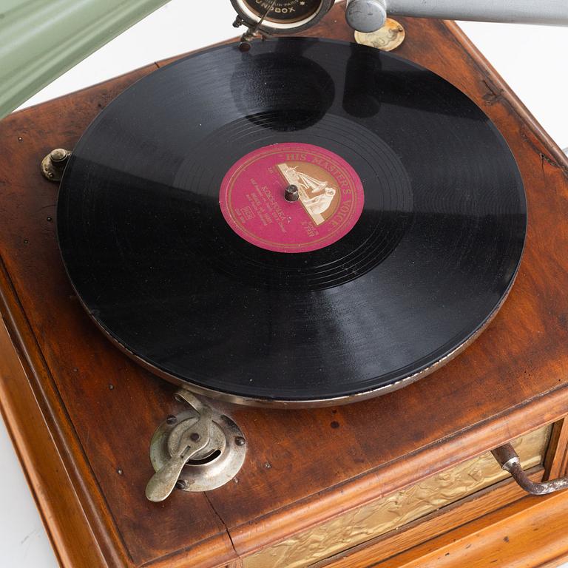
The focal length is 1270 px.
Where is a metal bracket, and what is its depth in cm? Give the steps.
Pixel: (194, 450)
Endpoints: (147, 497), (227, 417)
Span in the image = √((227 - 147)² + (497 - 417)²) = 113 px
True span ≈ 5.3 cm
Distance = focal length × true span / span in the image = 1270 × 5.3 / 113 = 59.6 cm
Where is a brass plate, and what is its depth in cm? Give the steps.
Pixel: (383, 36)
Endpoints: (356, 41), (404, 32)
Span in the image = √((404 - 356)² + (41 - 32)²) = 49 px
True span ≈ 2.8 cm
Distance = focal length × true span / span in the image = 1270 × 2.8 / 49 = 72.6 cm
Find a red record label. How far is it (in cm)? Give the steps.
Pixel: (284, 216)
Endpoints: (219, 197), (364, 198)
Span in the image = √((364 - 219)² + (198 - 197)²) = 145 px
True span ≈ 7.6 cm
Distance = focal length × true span / span in the image = 1270 × 7.6 / 145 = 66.6 cm
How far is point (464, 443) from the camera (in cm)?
60.8
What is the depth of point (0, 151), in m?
0.707
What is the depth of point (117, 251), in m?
0.634
